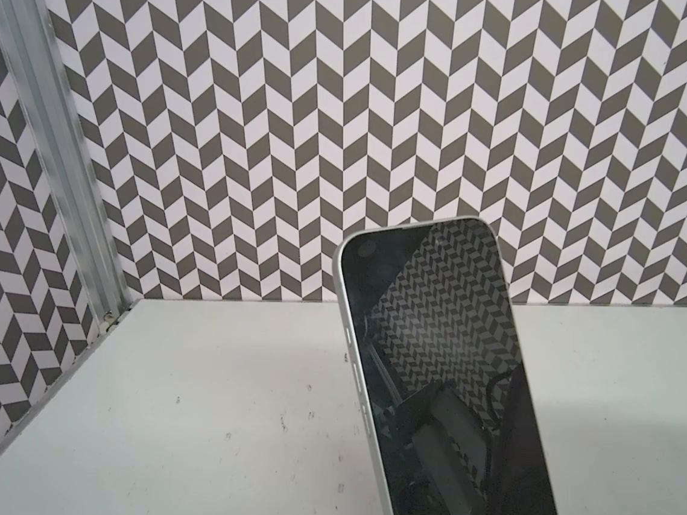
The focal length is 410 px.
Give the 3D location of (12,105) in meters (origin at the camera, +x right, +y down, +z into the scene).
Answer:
(-0.303, -0.126, 0.385)

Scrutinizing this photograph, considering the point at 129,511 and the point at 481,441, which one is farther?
the point at 129,511

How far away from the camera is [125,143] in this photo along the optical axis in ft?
1.438

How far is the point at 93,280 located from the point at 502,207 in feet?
1.546

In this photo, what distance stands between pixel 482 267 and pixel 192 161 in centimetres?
36.3

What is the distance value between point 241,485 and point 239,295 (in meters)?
0.280

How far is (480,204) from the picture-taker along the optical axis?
457mm

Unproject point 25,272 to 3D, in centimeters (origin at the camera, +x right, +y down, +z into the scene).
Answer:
(-30.5, 1.6, 38.1)

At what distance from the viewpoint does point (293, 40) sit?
402mm

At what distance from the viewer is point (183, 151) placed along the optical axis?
43.9 cm

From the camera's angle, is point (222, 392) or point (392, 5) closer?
point (222, 392)

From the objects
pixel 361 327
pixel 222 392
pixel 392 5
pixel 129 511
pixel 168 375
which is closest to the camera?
pixel 361 327

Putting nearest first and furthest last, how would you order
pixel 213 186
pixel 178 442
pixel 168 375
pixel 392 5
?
pixel 178 442
pixel 168 375
pixel 392 5
pixel 213 186

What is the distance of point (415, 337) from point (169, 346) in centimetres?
31.3

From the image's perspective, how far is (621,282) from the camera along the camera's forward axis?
1.594 feet

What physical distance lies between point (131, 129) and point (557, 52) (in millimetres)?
417

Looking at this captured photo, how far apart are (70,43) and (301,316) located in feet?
1.076

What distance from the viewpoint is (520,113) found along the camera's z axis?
42.6 centimetres

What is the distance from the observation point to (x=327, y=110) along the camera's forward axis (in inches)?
16.66

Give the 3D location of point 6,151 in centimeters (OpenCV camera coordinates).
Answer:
(-30.3, -8.6, 37.2)

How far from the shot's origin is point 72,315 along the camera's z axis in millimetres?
442

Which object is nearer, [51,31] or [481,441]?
[481,441]

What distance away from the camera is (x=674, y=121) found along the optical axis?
1.405ft
